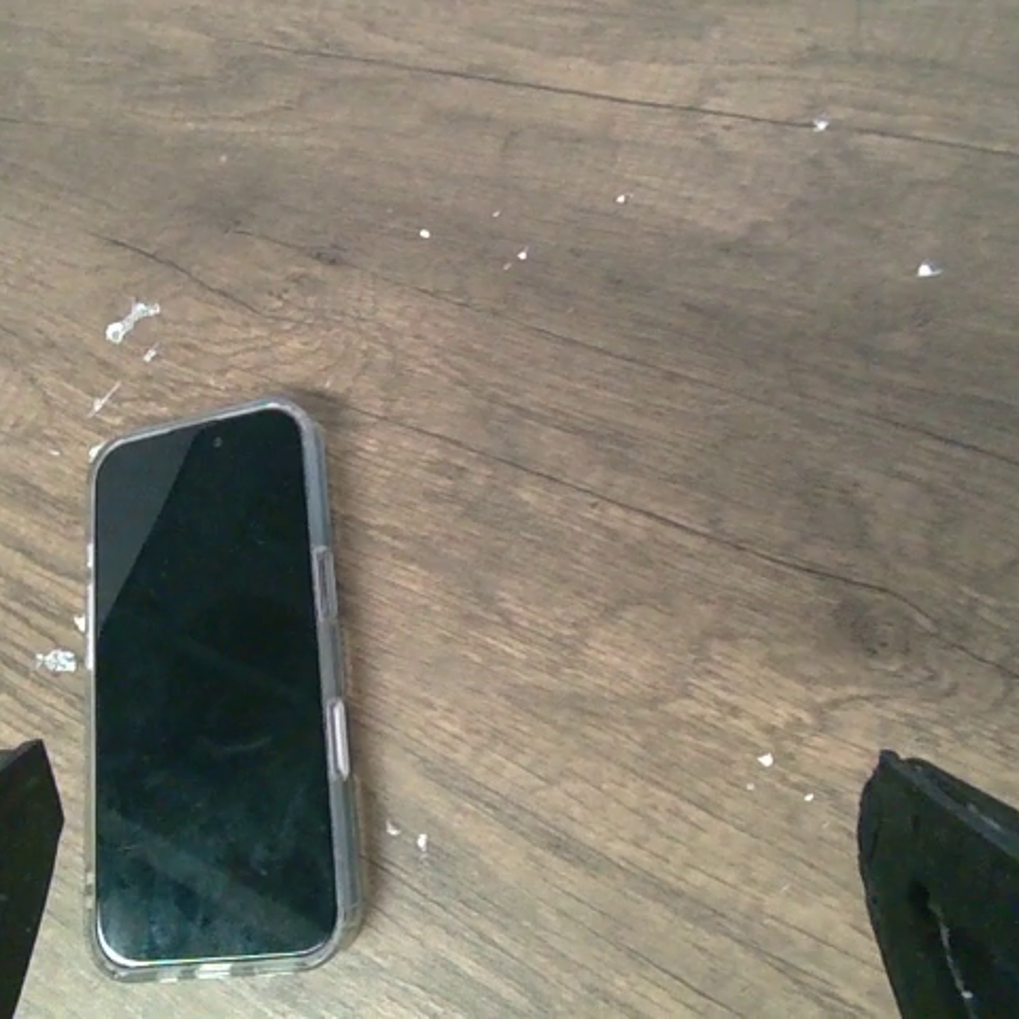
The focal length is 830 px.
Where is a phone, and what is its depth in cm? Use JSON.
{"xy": [223, 865], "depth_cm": 21.0}
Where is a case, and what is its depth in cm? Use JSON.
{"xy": [315, 446], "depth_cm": 23.7}
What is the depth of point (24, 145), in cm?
31.9
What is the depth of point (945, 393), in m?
0.206
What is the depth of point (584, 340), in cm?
23.5
